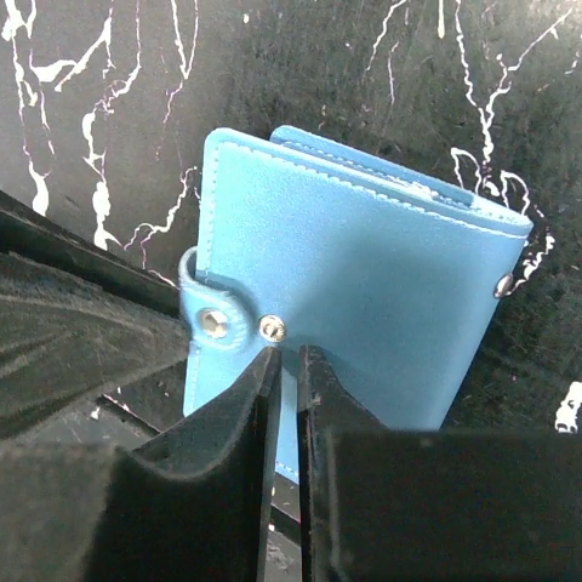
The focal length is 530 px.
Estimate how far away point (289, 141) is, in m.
0.138
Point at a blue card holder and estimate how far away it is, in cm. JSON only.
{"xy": [351, 260], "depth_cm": 13.1}
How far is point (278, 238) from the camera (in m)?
0.136
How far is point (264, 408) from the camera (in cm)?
11.6
